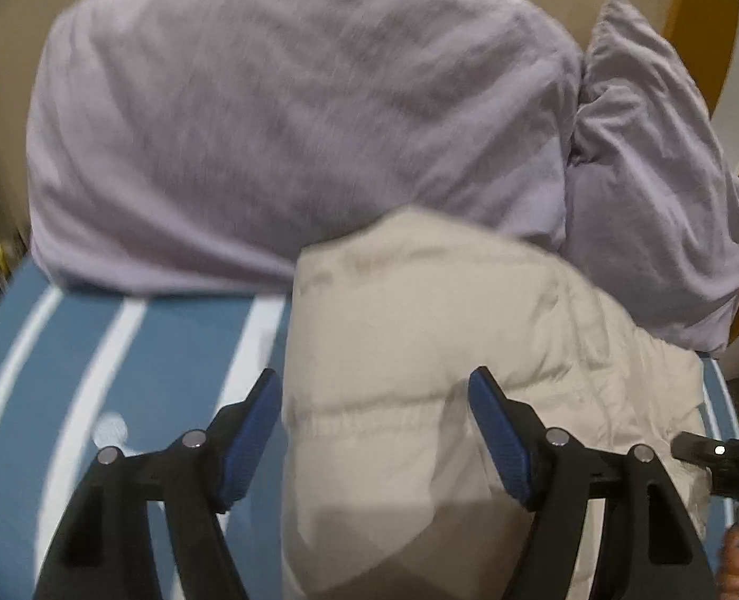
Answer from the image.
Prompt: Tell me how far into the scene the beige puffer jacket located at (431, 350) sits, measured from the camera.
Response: ~13.2 cm

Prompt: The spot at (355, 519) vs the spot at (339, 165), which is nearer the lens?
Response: The spot at (355, 519)

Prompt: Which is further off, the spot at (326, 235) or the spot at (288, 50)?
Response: The spot at (326, 235)

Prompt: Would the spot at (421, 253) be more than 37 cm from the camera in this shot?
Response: No

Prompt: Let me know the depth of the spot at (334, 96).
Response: ~19.1 cm

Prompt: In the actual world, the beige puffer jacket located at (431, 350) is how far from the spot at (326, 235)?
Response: ~14.6 cm

